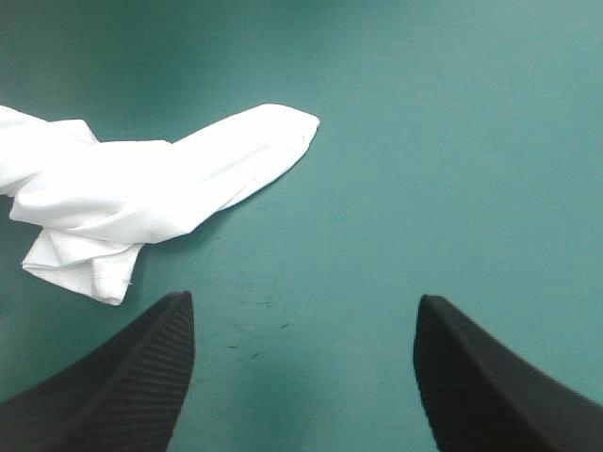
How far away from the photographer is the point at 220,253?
0.388 metres

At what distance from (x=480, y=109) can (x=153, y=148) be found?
0.308m

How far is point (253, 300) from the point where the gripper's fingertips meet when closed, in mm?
261

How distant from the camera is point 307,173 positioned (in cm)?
41.7

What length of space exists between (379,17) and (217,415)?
399 mm

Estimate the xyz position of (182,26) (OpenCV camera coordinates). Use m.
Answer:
(-0.117, -0.175, 0.463)

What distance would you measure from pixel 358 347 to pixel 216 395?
114mm

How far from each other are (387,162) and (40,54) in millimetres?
340

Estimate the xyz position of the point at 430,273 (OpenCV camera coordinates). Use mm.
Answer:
(109, 59, 393)

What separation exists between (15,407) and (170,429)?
4.5cm

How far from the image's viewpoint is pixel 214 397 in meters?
0.351

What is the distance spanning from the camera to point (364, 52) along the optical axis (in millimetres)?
465

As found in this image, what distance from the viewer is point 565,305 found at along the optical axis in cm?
38.8

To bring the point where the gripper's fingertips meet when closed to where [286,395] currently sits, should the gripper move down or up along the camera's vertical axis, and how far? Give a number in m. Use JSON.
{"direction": "down", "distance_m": 0.113}

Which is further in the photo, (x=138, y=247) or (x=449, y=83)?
(x=449, y=83)

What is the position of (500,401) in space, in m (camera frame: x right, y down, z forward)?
(0.033, 0.032, 0.076)

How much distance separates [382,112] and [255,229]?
0.166m

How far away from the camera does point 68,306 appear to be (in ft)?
1.204

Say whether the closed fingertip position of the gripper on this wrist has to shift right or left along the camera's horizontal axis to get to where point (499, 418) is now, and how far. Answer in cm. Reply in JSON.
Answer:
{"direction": "right", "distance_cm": 3.1}

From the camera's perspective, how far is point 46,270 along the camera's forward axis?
37.2 centimetres

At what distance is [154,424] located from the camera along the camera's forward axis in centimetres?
9.6

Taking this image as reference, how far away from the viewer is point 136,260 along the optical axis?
1.249 feet

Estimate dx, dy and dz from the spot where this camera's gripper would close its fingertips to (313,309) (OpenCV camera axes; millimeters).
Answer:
(9, 53, 255)

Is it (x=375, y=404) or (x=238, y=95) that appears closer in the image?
(x=375, y=404)
